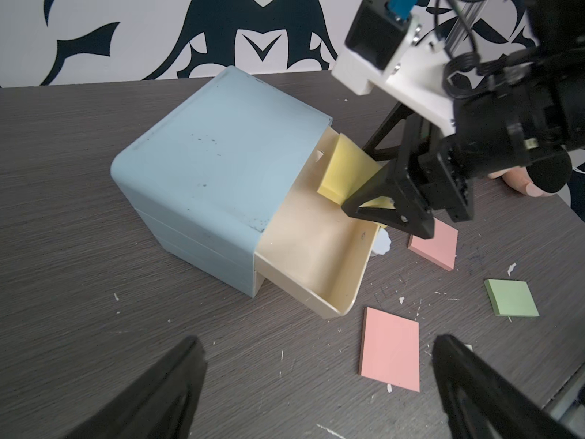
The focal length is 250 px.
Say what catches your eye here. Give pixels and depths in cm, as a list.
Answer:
- open top drawer [317, 258]: 26.0 cm

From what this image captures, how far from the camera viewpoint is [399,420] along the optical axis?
28.6 centimetres

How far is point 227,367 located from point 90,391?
128 millimetres

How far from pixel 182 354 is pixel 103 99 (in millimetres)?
525

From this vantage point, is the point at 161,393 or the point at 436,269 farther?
the point at 436,269

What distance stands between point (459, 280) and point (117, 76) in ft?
2.28

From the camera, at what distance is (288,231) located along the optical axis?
263mm

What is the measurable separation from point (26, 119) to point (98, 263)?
0.891 ft

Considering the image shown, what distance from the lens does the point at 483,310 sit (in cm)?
36.3

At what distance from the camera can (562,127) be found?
0.12 metres

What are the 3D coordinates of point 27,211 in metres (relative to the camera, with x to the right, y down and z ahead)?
(-0.333, -0.010, 0.343)

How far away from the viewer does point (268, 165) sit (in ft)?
0.72

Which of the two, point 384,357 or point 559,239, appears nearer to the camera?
point 384,357

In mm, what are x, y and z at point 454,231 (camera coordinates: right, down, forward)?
(291, 19, 414)

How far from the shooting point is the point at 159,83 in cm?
49.4

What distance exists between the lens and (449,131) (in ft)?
0.51

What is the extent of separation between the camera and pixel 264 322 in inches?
12.48

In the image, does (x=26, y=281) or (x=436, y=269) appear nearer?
(x=26, y=281)
